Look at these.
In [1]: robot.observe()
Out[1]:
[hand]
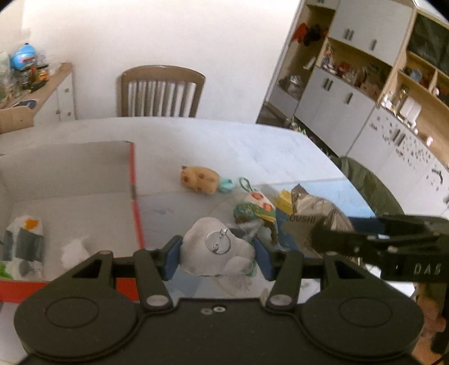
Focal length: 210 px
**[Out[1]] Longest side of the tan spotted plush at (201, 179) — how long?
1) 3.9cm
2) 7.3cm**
2

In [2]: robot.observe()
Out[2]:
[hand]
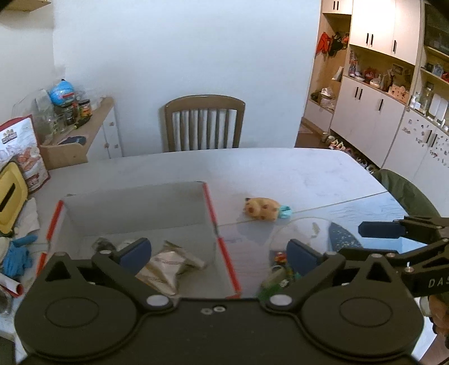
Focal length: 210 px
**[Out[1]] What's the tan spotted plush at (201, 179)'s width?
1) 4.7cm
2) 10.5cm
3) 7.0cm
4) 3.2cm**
1

